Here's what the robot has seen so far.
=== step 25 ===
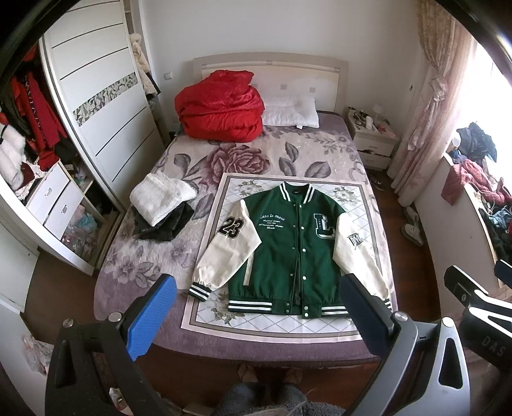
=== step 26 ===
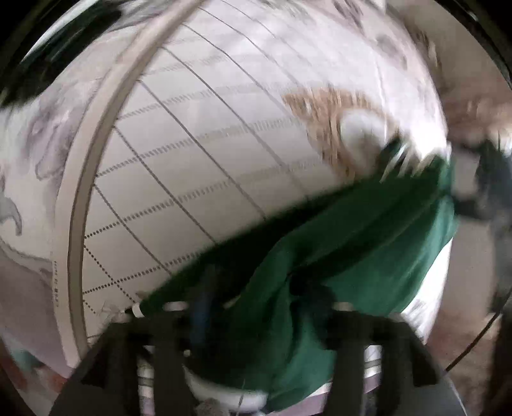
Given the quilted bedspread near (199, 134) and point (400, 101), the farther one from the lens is point (400, 101).
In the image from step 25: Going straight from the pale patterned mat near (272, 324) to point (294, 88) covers 164.9 centimetres.
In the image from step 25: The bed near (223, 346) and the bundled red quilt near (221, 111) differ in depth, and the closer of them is the bed.
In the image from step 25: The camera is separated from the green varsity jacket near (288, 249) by 76.5 centimetres.
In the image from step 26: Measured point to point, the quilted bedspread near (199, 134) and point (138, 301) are 18.3 centimetres apart.
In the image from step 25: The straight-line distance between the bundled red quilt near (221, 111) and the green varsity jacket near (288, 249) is 92.6 centimetres.
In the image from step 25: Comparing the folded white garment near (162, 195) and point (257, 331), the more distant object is the folded white garment near (162, 195).
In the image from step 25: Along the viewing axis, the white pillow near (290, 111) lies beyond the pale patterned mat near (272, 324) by 74.4 centimetres.
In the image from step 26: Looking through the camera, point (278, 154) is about 20.9 centimetres away.
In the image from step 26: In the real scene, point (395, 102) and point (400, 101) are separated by 3.9 centimetres, point to point.
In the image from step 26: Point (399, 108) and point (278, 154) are 35.2 centimetres apart.
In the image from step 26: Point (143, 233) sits 16.9 centimetres from the camera.
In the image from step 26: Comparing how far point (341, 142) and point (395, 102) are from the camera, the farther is point (395, 102).
